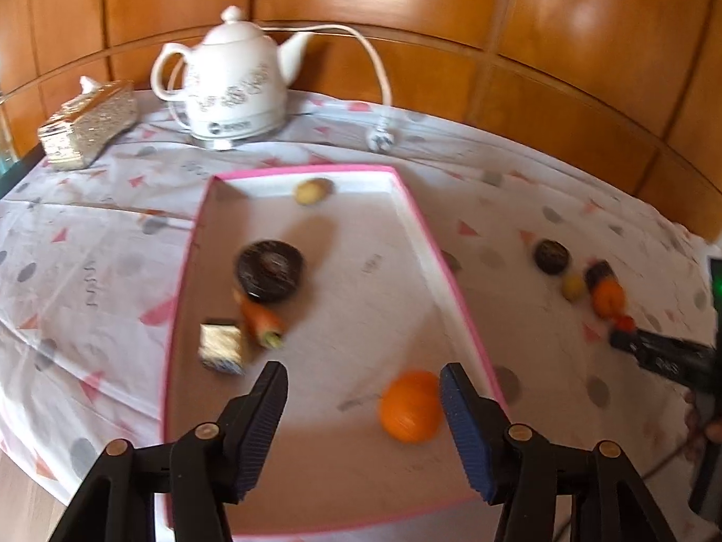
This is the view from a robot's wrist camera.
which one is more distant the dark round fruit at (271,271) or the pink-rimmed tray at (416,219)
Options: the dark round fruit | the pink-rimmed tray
the pink-rimmed tray
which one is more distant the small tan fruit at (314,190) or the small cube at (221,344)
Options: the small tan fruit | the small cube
the small tan fruit
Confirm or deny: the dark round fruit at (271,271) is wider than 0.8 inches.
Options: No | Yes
Yes
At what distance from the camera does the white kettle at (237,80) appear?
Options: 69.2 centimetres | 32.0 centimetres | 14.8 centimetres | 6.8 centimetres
32.0 centimetres
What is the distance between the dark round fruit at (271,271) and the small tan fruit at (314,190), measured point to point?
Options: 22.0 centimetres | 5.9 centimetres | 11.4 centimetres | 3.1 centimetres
11.4 centimetres
